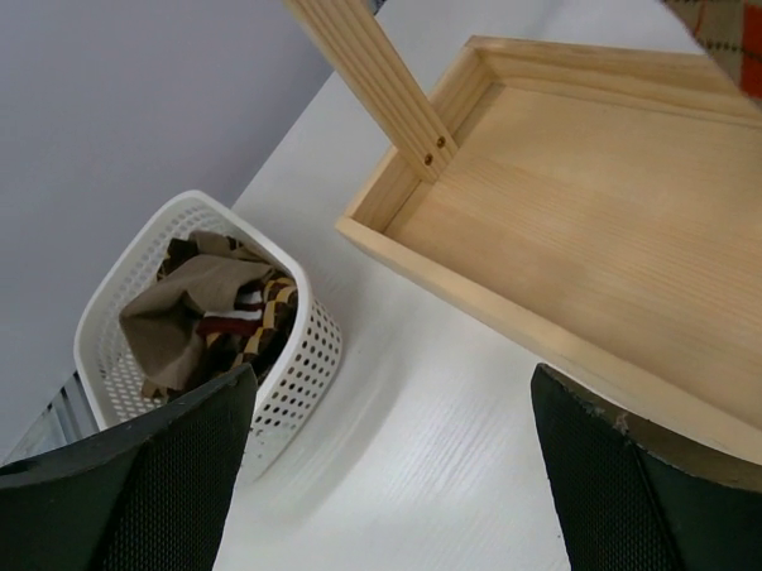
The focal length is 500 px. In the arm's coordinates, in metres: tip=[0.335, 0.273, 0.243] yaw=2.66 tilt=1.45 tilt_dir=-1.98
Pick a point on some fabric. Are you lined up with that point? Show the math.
Fabric: pixel (200, 322)
Spot straight below the gripper: (568, 499)
Gap right in the image ≈ -0.307 m
Gap up in the image ≈ 0.182 m
Image right, in the arm's axes = (cos(yaw), sin(yaw)) = (cos(2.66), sin(2.66)) = (-0.886, 0.463)
Image up, in the arm's axes = (-sin(yaw), cos(yaw)) = (-0.463, -0.886)
Move = gap right · image right + gap up · image up = -0.307 · (-0.886, 0.463) + 0.182 · (-0.463, -0.886) = (0.188, -0.303) m
Target = tip + move = (0.335, 0.273) + (0.188, -0.303) = (0.523, -0.030) m
Length of the move = √(0.188² + (-0.303)²) = 0.357 m
Lined up (within 0.02 m)? 0.357 ≥ 0.02, so no
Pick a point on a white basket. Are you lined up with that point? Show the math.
White basket: pixel (291, 392)
Spot straight below the gripper: (568, 499)
Gap right in the image ≈ -0.199 m
Gap up in the image ≈ 0.096 m
Image right, in the arm's axes = (cos(yaw), sin(yaw)) = (cos(2.66), sin(2.66)) = (-0.886, 0.463)
Image up, in the arm's axes = (-sin(yaw), cos(yaw)) = (-0.463, -0.886)
Move = gap right · image right + gap up · image up = -0.199 · (-0.886, 0.463) + 0.096 · (-0.463, -0.886) = (0.132, -0.177) m
Target = tip + move = (0.335, 0.273) + (0.132, -0.177) = (0.467, 0.096) m
Length of the move = √(0.132² + (-0.177)²) = 0.221 m
Lined up (within 0.02 m)? 0.221 ≥ 0.02, so no
